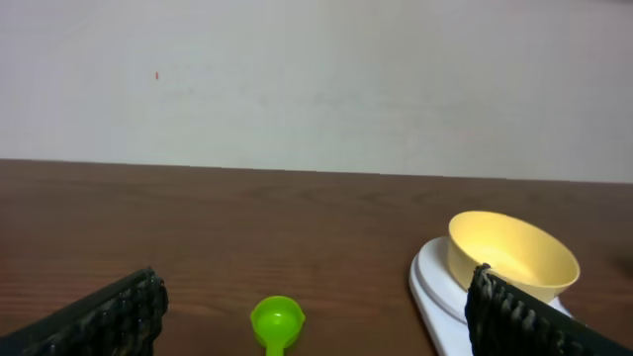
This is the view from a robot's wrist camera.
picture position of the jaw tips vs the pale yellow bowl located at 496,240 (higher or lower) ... lower
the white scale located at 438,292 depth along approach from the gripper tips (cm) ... 16.8
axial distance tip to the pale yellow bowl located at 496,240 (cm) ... 22.8
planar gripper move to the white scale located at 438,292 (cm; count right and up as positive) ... (12.1, -17.3)
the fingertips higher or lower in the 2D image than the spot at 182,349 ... higher
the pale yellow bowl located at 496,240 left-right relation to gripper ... right
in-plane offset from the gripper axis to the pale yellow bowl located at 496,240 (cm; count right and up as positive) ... (20.3, -15.4)
